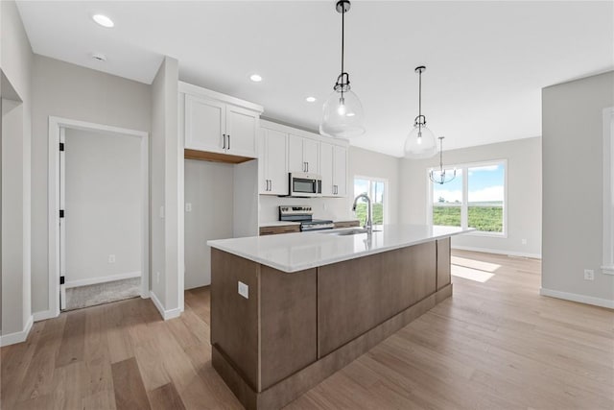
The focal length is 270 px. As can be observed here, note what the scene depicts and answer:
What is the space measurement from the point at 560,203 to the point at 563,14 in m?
2.17

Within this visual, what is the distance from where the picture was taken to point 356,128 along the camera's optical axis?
232 cm

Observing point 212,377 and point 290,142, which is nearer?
point 212,377

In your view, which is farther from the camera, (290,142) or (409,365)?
(290,142)

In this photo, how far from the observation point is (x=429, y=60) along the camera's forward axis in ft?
9.02

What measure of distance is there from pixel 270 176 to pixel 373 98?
186 cm

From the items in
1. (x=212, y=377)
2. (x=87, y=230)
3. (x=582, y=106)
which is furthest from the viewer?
(x=87, y=230)

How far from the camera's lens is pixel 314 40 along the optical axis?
8.00 ft

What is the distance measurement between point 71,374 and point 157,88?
108 inches

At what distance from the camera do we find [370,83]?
3.29 m

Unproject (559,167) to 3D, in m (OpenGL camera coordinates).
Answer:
(3.09, 0.46, -3.27)

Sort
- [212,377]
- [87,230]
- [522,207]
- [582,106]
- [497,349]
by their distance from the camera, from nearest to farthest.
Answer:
[212,377], [497,349], [582,106], [87,230], [522,207]

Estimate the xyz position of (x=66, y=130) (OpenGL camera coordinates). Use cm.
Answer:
(-334, 104, -371)

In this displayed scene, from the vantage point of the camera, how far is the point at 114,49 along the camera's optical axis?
8.41 ft

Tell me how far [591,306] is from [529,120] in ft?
10.5

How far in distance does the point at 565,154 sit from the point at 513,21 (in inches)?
78.9

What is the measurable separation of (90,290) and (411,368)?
4.10 metres

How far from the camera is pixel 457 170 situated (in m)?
6.88

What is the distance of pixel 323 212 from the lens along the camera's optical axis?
18.1 feet

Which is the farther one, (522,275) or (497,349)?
(522,275)

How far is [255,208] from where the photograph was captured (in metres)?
3.67

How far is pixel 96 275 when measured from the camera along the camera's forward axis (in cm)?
400

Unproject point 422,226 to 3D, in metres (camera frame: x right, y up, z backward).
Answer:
(1.44, -0.26, -3.32)
